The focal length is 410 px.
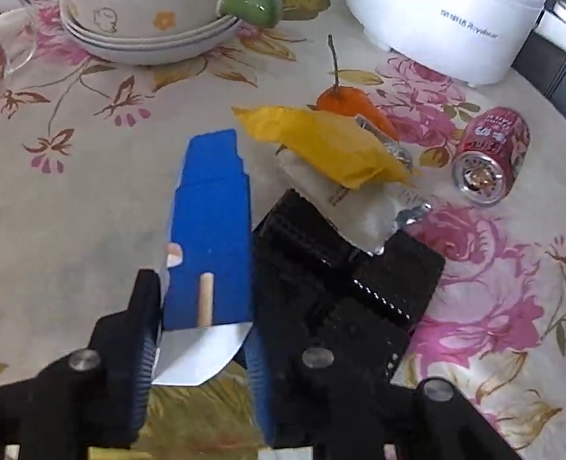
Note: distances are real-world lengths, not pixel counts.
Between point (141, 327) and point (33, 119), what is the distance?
241 millimetres

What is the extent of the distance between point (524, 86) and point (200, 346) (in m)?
0.505

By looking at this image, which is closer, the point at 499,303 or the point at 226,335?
the point at 226,335

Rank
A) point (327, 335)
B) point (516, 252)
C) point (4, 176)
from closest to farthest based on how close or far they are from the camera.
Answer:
point (327, 335) → point (4, 176) → point (516, 252)

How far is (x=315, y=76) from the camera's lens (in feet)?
1.091

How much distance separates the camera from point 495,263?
268 millimetres

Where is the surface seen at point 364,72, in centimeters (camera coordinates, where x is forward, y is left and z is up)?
(35.3, -8.1, 14.3)

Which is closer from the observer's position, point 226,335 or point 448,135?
point 226,335

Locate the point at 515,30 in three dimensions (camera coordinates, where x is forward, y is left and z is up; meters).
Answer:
(0.318, -0.242, 0.181)

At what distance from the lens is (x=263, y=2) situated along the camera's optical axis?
0.261 metres

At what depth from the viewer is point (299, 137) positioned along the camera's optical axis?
0.668 feet

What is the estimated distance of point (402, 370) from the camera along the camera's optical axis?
21.9 cm

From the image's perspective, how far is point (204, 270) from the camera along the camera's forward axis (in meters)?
0.115

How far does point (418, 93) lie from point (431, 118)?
0.033 m

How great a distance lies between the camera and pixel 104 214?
22.6 cm

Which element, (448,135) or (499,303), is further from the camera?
(448,135)

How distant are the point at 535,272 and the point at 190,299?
27.9cm

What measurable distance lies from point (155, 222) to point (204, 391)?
0.103 m

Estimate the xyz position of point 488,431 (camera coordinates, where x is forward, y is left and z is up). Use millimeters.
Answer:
(65, -42, -40)

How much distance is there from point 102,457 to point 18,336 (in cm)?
7.8

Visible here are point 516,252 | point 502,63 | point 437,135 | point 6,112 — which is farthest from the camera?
point 502,63

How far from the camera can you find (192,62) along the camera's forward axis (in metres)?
0.314

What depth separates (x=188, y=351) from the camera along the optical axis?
107mm
